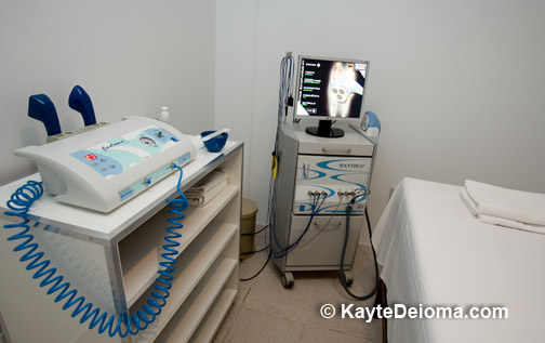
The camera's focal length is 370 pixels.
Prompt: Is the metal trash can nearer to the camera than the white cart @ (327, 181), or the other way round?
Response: the white cart

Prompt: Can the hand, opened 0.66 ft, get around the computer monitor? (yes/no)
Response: no

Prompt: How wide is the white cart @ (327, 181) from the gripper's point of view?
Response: around 1.4 ft

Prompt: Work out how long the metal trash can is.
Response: around 1.1 ft

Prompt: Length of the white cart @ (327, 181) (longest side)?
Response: around 2.8 ft

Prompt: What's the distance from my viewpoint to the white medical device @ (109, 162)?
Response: around 3.3 ft

